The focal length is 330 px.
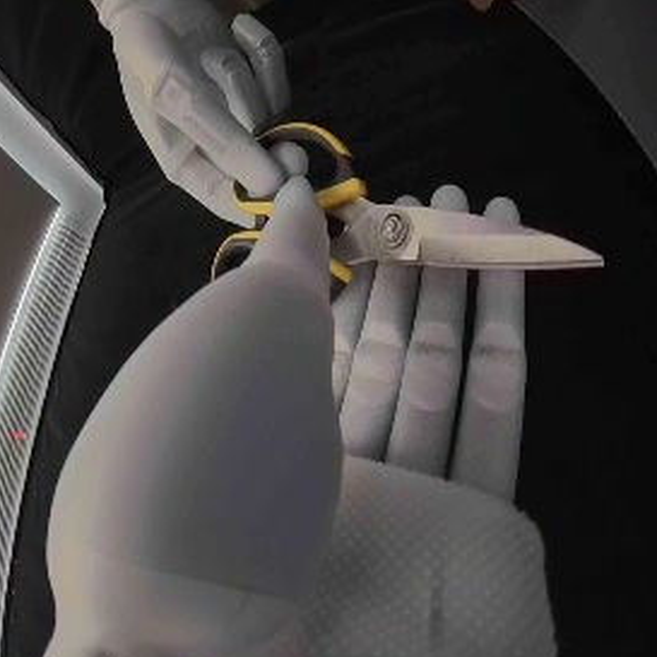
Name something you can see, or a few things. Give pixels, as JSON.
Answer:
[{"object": "blades", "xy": [506, 251]}]

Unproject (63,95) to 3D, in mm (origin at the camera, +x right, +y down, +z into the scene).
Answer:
(-1002, -725, 850)

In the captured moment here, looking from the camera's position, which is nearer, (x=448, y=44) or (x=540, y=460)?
(x=540, y=460)

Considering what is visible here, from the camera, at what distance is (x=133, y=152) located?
3.804 feet

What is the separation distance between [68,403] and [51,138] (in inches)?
35.80

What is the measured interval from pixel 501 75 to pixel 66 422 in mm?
1483

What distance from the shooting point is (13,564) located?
2.230 ft

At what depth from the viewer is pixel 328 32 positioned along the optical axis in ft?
2.926

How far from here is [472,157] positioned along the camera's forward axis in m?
0.617

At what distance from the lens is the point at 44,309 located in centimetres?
94.4

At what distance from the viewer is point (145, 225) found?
102.8cm

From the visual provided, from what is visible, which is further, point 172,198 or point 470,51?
point 172,198

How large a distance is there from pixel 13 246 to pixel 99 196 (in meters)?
0.472

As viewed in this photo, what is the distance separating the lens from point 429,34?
2.479 feet

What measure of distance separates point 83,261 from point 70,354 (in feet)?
1.221

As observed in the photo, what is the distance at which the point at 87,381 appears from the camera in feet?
2.831

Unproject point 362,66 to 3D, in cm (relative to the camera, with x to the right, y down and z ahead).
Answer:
(12.0, -59.3, 82.3)
